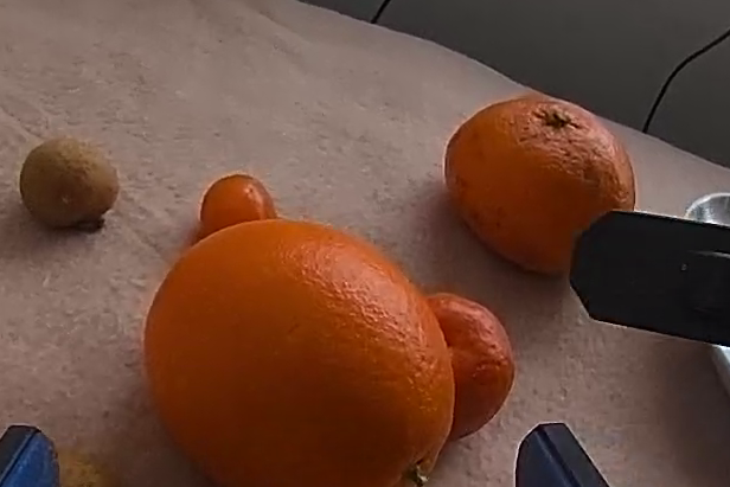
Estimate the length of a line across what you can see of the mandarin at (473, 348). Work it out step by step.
Actual size: about 3.6 cm
Endpoints: (464, 297), (486, 423)
Apparent size = sqrt((486 - 464)^2 + (423 - 297)^2) = 128 px
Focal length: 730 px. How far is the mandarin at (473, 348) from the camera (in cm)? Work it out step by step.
Distance from the camera = focal length * actual size / apparent size = 730 * 3.6 / 128 = 20.5 cm
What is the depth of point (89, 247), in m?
0.213
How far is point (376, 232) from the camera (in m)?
0.260
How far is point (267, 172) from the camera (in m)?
0.266
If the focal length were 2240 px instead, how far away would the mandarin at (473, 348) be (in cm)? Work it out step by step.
Distance from the camera = focal length * actual size / apparent size = 2240 * 3.6 / 128 = 63.0 cm
